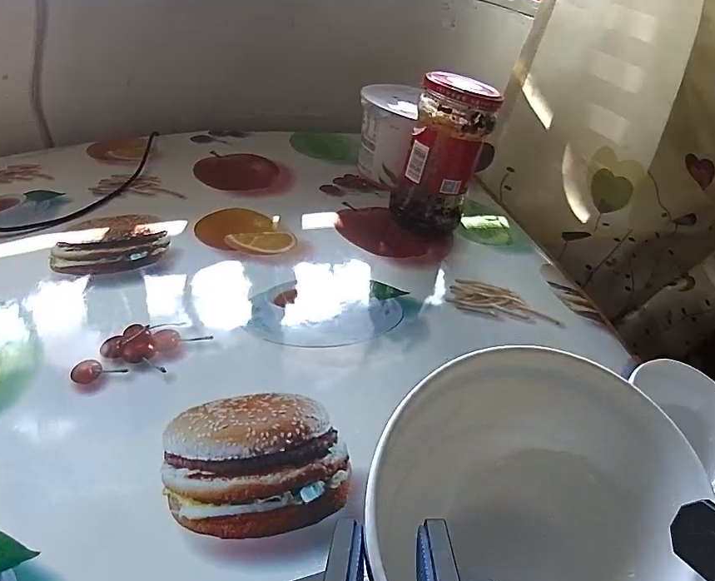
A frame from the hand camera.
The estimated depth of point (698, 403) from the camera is 26.5 cm.
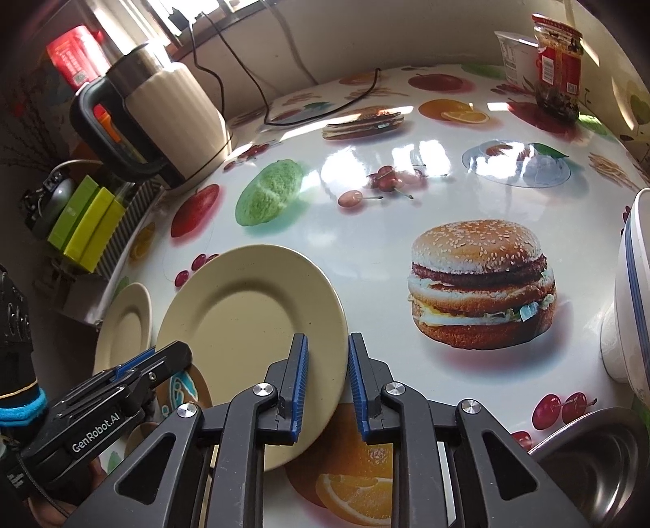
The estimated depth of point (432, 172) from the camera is 16.9 cm.
